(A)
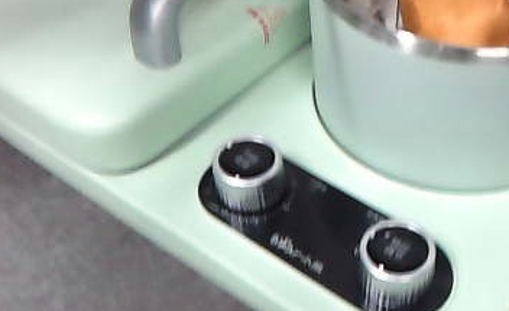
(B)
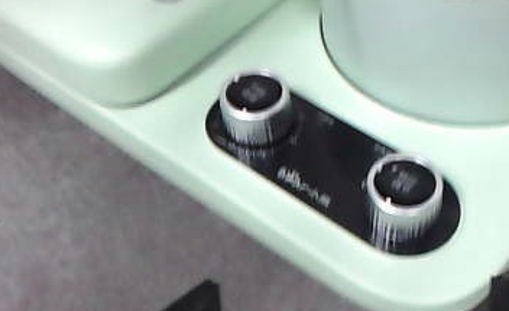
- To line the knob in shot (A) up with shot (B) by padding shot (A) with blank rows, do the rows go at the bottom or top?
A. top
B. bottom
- B.
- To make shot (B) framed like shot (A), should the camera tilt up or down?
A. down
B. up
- B.
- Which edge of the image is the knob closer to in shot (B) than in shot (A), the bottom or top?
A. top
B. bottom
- A.
